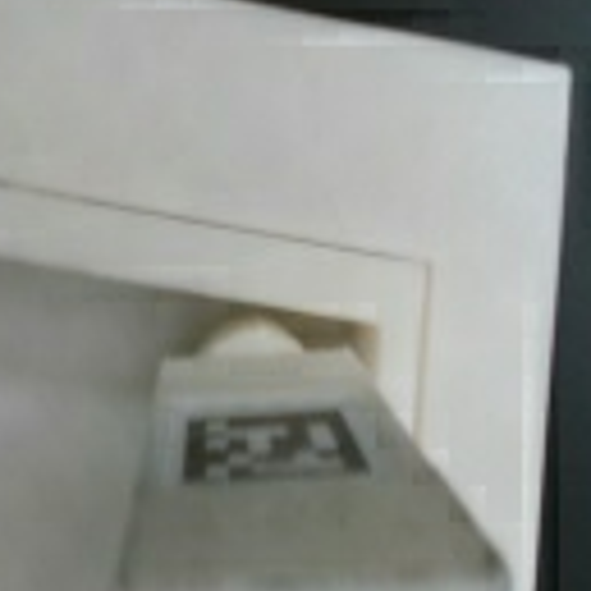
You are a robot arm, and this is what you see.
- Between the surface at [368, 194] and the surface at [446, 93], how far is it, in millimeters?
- About 15 millimeters
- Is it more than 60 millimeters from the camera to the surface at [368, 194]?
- Yep
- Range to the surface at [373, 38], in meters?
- About 0.12 meters
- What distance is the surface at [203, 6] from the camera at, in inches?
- About 5 inches
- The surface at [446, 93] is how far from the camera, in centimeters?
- About 12 centimeters
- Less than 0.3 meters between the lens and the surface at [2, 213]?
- Yep
